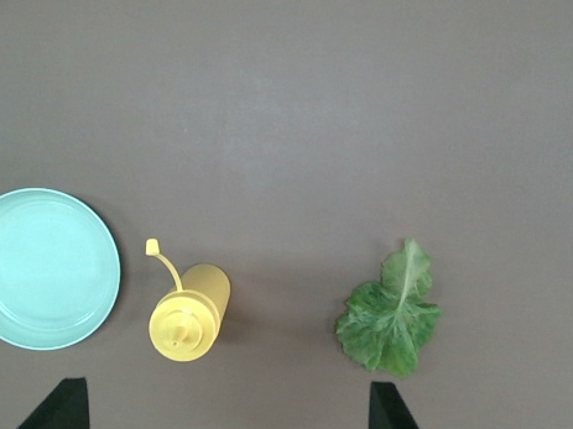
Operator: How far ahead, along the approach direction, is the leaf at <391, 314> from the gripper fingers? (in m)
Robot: About 0.404 meters, forward only.
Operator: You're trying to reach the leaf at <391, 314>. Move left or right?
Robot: The answer is right.
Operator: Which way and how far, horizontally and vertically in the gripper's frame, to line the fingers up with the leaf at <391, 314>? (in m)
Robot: Move 0.167 meters to the right and 0.103 meters down.
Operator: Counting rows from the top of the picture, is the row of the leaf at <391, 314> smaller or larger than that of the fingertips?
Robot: The row number is smaller for the leaf at <391, 314>.
